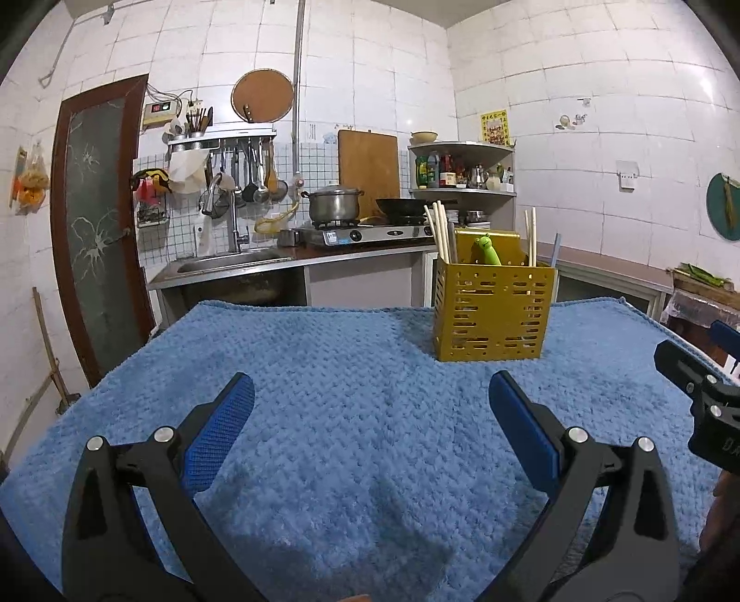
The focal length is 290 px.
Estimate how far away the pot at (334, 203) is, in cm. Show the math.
Real span ≈ 16.7 cm
Opposite edges: (331, 185), (334, 221)
Span in the image = √((334 - 331)² + (221 - 185)²) = 36 px
Depth = focal length · real span / span in the image = 290 · 16.7 / 36 = 134.5 cm
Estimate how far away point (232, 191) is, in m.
1.218
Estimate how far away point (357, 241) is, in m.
1.219
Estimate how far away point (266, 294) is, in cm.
110.4
